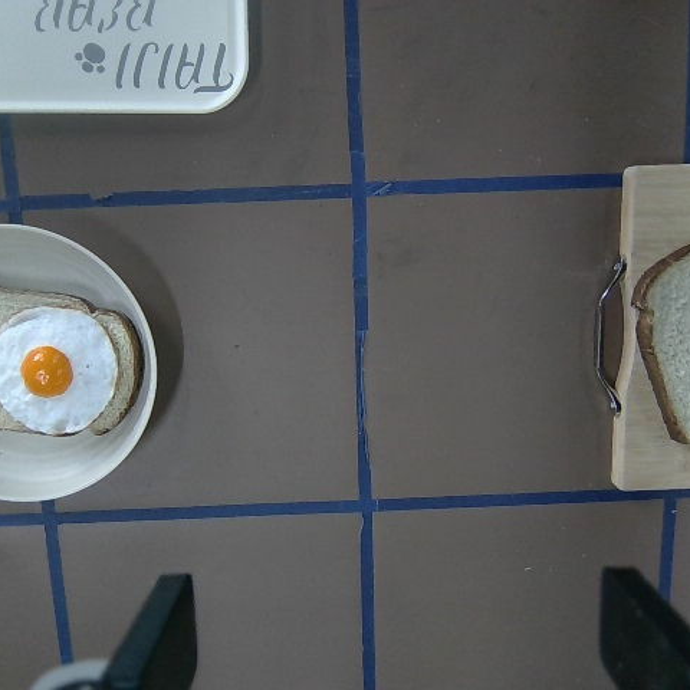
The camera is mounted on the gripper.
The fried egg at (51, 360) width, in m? 0.089 m.
